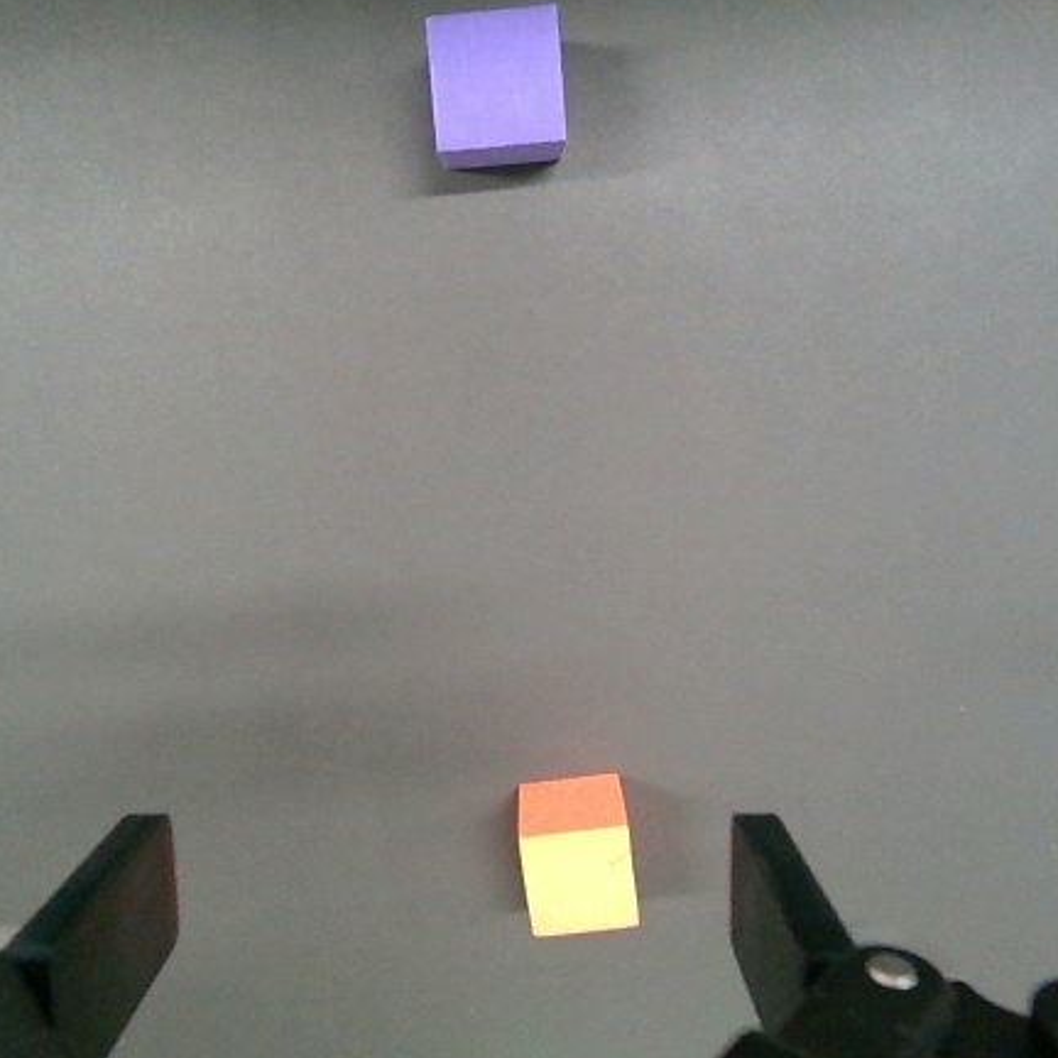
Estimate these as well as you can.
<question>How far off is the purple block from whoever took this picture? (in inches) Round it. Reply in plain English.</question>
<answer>It's 17 inches away.</answer>
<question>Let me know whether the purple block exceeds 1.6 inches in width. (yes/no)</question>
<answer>Yes.</answer>
